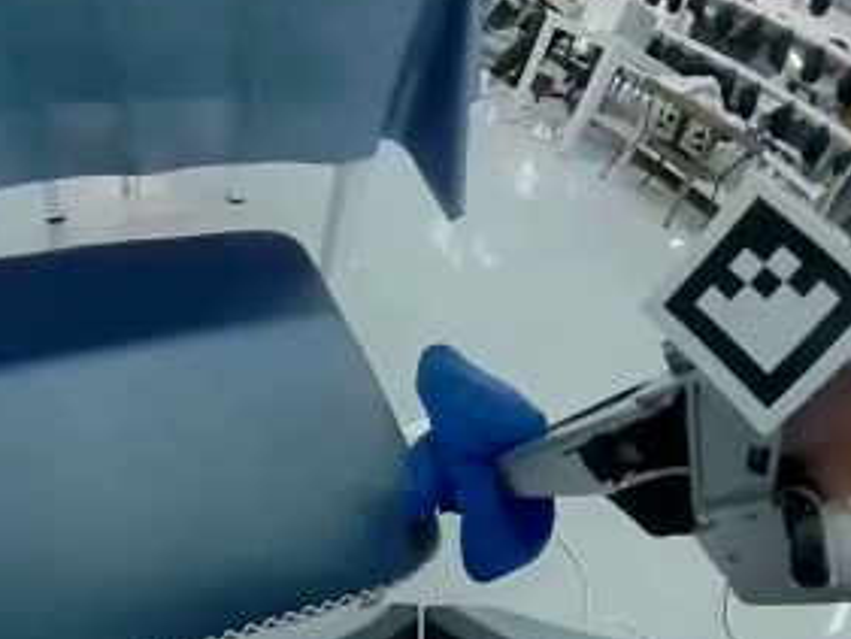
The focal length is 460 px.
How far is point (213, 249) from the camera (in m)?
0.422
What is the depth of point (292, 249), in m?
0.460
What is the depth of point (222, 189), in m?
1.268
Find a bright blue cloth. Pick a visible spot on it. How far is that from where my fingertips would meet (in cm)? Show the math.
Where the fingertips would meet: at (449, 597), depth ≈ 11.0 cm
Bright blue cloth: at (476, 464), depth ≈ 24.9 cm
Forward = object depth − fingertip depth = 24.9 − 11.0 = 13.9 cm
Right of the fingertips ≈ 2.4 cm
Down from the fingertips ≈ -1.1 cm
Distance = √(forward² + right² + down²) = √(13.9² + 2.4² + (-1.1)²) = 14.1 cm
